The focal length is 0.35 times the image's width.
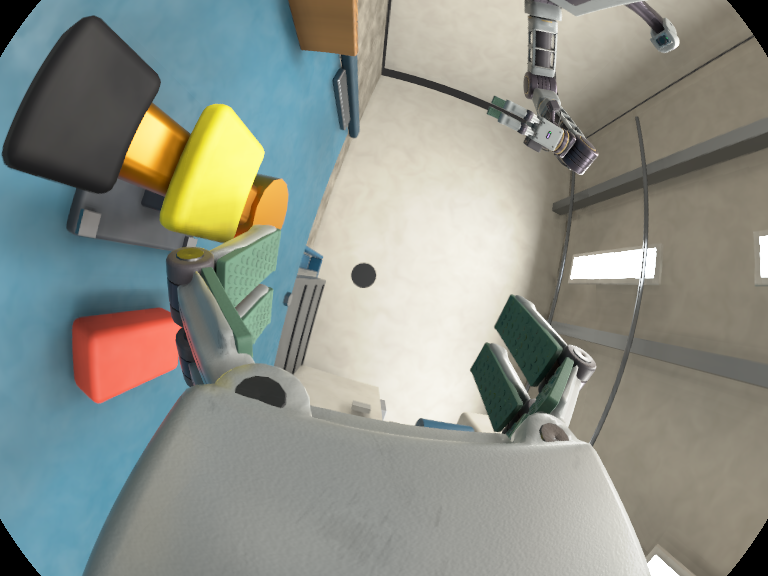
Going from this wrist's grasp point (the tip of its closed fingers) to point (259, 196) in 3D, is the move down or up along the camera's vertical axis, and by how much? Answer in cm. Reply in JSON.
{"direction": "up", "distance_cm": 6.4}

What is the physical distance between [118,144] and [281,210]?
14.1 centimetres

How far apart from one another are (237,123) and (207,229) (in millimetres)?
42

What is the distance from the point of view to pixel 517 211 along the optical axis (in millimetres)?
4593

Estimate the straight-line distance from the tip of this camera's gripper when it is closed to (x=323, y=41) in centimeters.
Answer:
39.0

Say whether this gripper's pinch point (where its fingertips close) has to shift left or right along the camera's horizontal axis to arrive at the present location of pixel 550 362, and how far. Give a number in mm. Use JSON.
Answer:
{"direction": "right", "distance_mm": 61}

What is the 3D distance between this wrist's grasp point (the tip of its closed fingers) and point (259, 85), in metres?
0.33

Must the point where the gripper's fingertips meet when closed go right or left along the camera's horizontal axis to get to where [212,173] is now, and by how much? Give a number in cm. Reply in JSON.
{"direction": "left", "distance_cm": 6.3}

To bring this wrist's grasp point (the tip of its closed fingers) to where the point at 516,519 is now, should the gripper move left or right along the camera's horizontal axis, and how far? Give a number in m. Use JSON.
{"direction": "right", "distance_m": 0.016}

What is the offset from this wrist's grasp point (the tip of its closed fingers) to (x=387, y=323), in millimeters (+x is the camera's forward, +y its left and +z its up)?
(4344, -57, -581)

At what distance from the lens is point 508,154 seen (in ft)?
15.00

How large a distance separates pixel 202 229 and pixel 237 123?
0.139 ft

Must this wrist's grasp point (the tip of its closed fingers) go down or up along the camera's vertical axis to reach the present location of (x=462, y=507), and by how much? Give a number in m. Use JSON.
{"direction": "down", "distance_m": 0.018}

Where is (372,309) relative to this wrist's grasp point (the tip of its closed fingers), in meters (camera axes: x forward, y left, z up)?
(4.326, 0.192, -0.345)

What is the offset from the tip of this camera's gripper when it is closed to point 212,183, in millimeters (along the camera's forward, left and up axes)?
(-49, 64, 48)

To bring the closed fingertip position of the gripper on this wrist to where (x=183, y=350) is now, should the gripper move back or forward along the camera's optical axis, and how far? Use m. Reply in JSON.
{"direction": "back", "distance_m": 0.058}

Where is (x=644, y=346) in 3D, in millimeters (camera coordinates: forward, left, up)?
(1984, -2939, -660)

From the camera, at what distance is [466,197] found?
14.847 ft

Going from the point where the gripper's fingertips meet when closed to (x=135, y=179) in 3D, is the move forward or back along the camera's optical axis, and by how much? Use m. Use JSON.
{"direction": "back", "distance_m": 0.074}

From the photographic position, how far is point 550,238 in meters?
4.65
